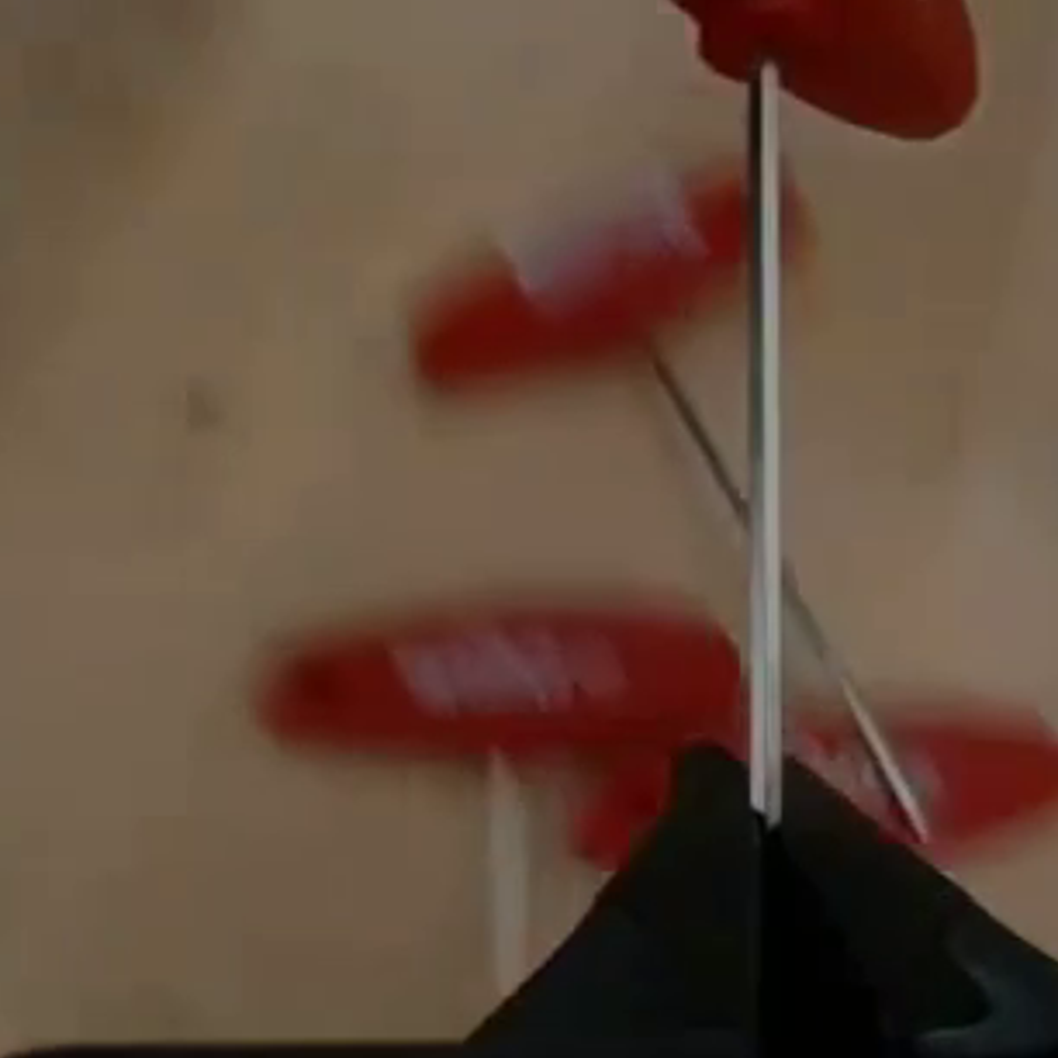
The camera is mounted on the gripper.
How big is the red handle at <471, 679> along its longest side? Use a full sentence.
In real life, the red handle at <471, 679> is about 84 mm long.

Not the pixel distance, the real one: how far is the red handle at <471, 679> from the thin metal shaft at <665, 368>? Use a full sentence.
The 3D distance between the red handle at <471, 679> and the thin metal shaft at <665, 368> comes to 76 mm.

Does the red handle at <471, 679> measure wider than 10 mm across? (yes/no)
yes

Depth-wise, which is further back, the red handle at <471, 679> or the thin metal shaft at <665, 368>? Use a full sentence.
Given the red handle at <471, 679> and the thin metal shaft at <665, 368>, the farther one from the lens is the thin metal shaft.

